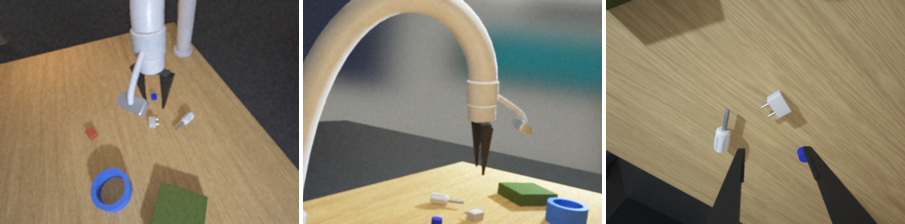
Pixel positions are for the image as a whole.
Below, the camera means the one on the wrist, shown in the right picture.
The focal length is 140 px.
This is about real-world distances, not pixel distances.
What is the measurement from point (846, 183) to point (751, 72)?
302 mm

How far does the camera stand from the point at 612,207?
1.596 metres

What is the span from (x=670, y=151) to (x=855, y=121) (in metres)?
0.362

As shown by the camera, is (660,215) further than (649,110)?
Yes

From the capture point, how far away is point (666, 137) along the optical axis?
28.4 centimetres

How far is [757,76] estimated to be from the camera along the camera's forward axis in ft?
0.708

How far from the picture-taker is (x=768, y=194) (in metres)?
0.334

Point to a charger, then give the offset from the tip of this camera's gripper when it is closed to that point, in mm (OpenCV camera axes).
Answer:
(778, 104), offset (17, -45, 82)

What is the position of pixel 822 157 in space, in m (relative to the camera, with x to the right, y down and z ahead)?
(0.131, 0.089, 0.273)

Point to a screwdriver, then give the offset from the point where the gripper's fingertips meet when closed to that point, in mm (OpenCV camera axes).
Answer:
[723, 135], offset (-72, 5, 108)

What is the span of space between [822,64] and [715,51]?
15.7 cm

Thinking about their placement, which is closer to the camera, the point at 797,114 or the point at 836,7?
the point at 836,7

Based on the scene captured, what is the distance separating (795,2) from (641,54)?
9.21 inches

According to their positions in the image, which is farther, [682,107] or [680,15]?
[682,107]

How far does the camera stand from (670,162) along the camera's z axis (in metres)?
0.315

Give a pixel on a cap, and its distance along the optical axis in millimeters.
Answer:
(801,154), 253 millimeters

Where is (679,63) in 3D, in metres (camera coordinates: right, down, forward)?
(-0.119, -0.075, 0.218)

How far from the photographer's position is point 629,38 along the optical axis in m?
0.208

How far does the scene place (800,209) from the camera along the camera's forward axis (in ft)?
1.144

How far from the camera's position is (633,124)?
0.905 feet
